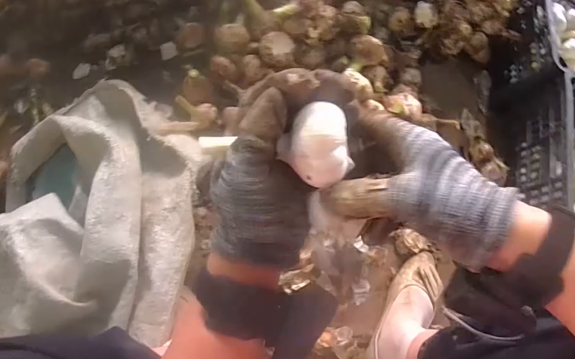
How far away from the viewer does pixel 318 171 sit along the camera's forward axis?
24.3 cm

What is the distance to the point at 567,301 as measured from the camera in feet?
0.616

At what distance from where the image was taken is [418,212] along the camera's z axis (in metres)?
0.215

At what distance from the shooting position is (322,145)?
235 millimetres

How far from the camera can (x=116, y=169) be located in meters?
0.511

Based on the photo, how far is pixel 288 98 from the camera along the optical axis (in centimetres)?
23.7

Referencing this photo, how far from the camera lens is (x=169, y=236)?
512 millimetres

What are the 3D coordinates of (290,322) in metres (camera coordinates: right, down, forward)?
(0.001, 0.099, 0.263)

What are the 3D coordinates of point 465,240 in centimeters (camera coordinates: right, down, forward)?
(10.3, 3.4, 21.4)

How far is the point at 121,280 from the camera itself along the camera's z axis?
479 millimetres

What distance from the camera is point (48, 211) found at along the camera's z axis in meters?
0.511

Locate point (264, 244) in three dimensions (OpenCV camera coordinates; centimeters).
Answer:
(-1.5, 4.1, 25.0)
